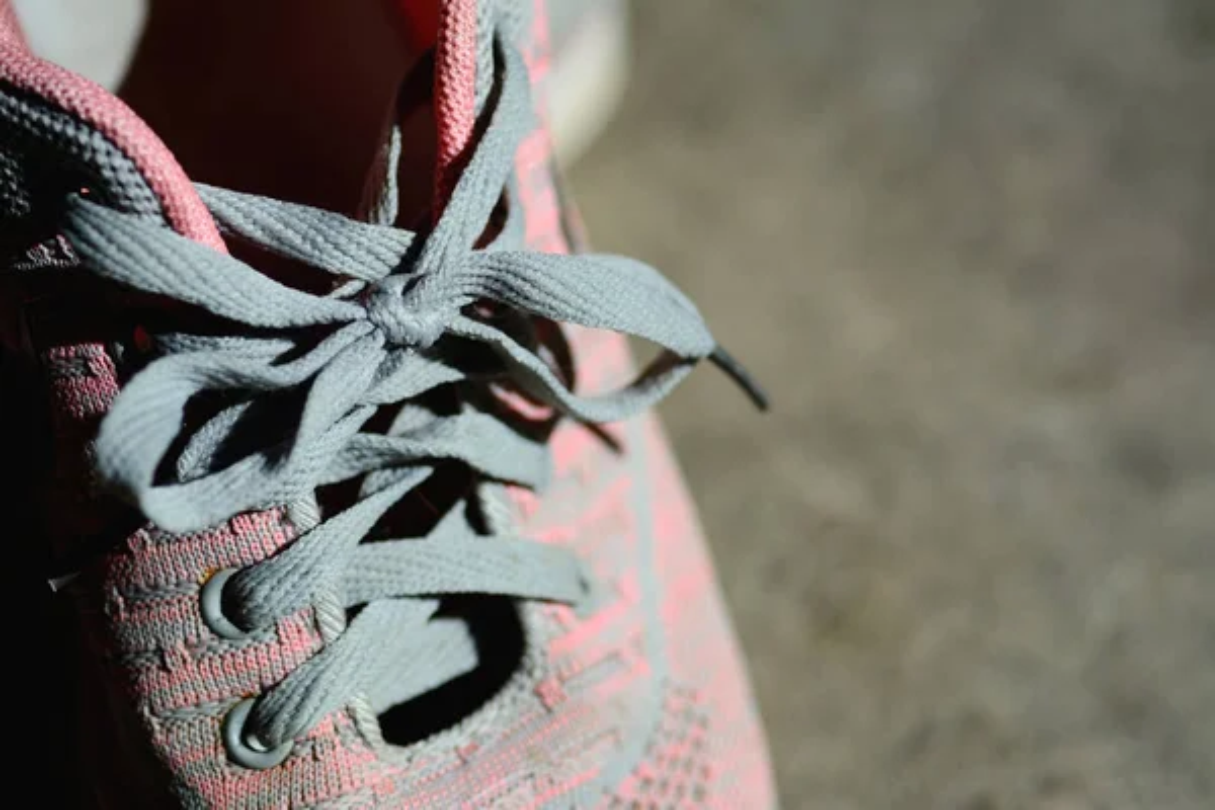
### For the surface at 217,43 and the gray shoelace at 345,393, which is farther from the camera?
the surface at 217,43

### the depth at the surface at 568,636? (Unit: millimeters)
303 mm

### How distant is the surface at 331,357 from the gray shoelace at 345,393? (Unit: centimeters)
0.6 cm

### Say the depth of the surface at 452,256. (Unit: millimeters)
280 mm

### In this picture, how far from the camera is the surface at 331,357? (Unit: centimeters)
27.4 cm

